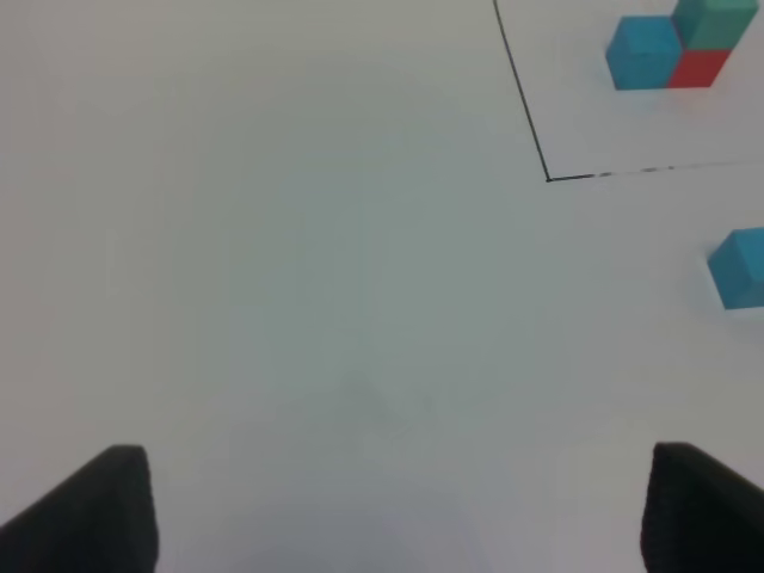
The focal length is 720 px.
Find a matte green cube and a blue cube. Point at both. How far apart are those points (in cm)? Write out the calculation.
Matte green cube: pixel (709, 24), depth ≈ 53.2 cm
Blue cube: pixel (646, 47), depth ≈ 55.4 cm
Gap across the image ≈ 3.9 cm
Depth gap = 55.4 − 53.2 = 2.2 cm
Total distance = √(gap across the image² + depth gap²) = √(3.9² + 2.2²) = 4.5 cm
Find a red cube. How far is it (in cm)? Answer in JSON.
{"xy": [698, 68], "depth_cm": 56.8}
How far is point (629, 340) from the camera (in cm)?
46.9
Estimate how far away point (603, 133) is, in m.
0.56
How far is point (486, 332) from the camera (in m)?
0.47
